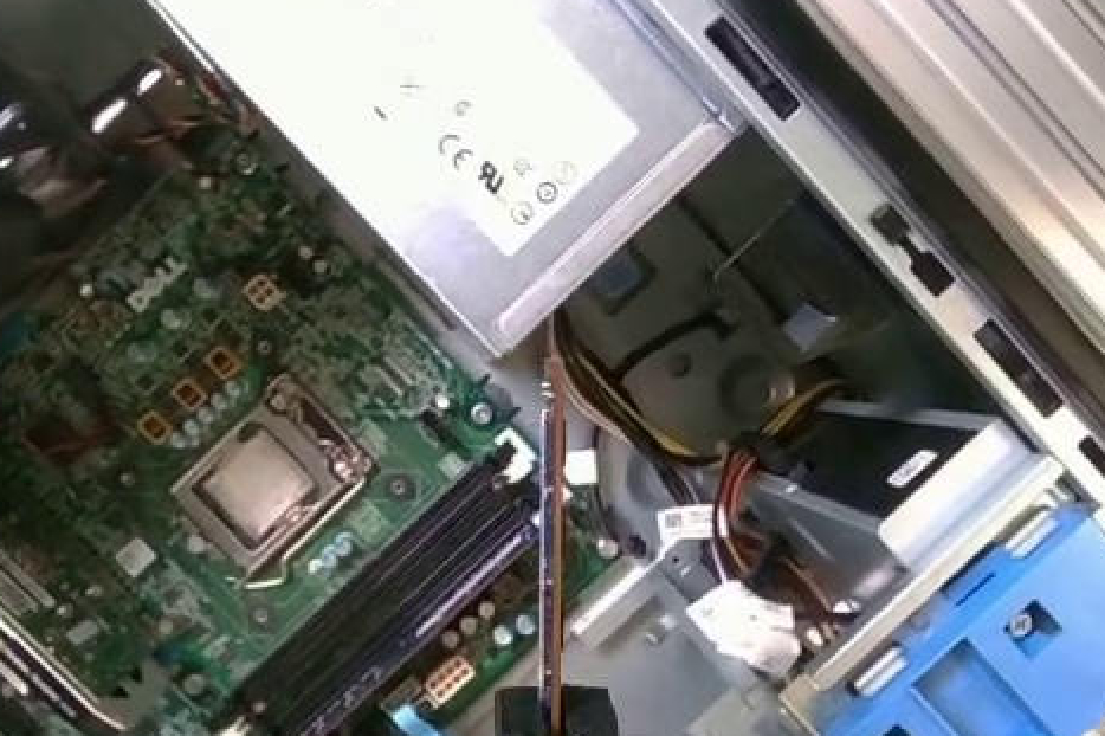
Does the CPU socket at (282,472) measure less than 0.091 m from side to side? yes
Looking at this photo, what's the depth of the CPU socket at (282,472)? 0.362 m
